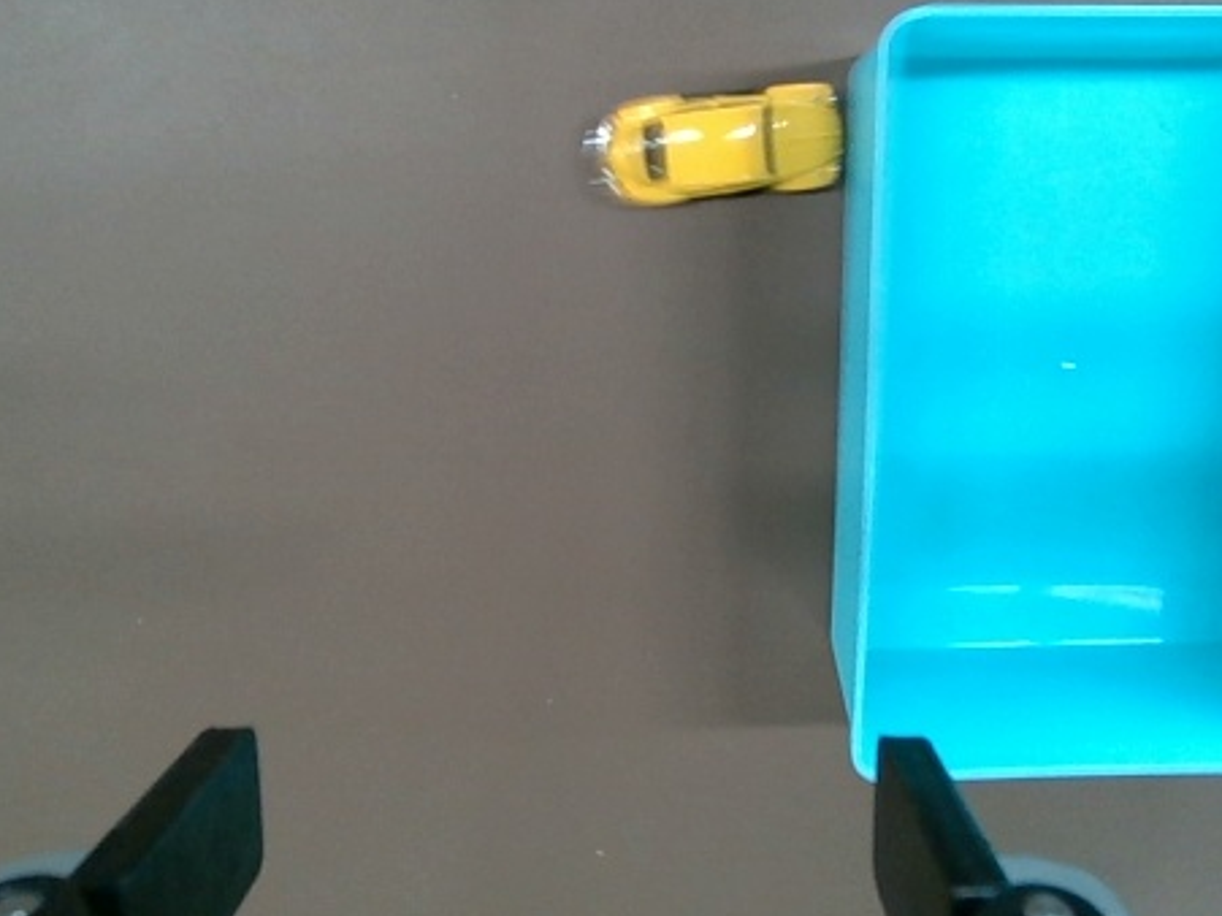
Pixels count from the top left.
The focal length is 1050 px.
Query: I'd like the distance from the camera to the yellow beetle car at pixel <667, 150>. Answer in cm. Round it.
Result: approximately 46 cm
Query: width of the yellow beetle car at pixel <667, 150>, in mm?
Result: approximately 43 mm
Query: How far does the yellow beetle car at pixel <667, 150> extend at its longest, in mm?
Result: approximately 116 mm
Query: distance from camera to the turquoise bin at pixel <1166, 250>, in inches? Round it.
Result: approximately 20 in
